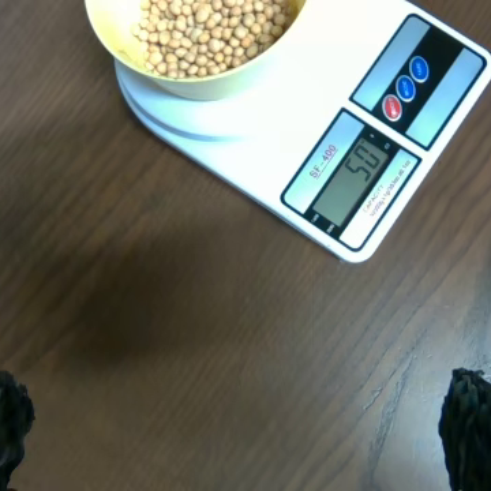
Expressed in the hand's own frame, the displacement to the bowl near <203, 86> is 1.7 centimeters left, 4.7 centimeters up and 16.3 centimeters forward.
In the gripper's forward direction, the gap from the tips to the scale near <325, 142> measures 18.8 centimeters.
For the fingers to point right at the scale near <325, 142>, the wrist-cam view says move up.
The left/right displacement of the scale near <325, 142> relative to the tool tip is 5.1 centimeters right.
